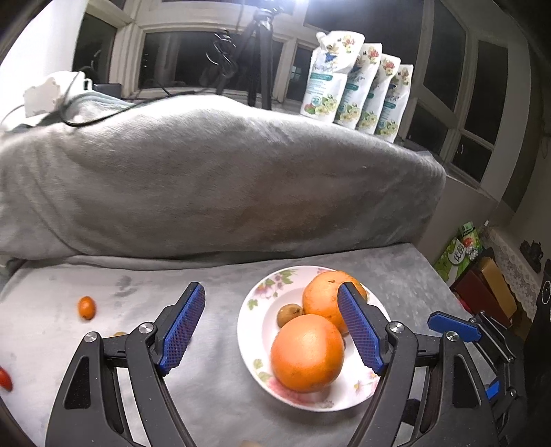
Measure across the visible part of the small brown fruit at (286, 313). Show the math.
True size ≈ 2.9 cm
Edge pixels: (276, 320), (300, 306)
Size in the image = sqrt((300 - 276)^2 + (320 - 306)^2) = 28 px
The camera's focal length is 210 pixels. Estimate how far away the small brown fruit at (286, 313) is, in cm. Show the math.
Depth = focal length * true size / size in the image = 210 * 2.9 / 28 = 21.8 cm
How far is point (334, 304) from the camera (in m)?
0.195
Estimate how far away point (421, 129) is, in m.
1.147
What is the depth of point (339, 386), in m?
0.157
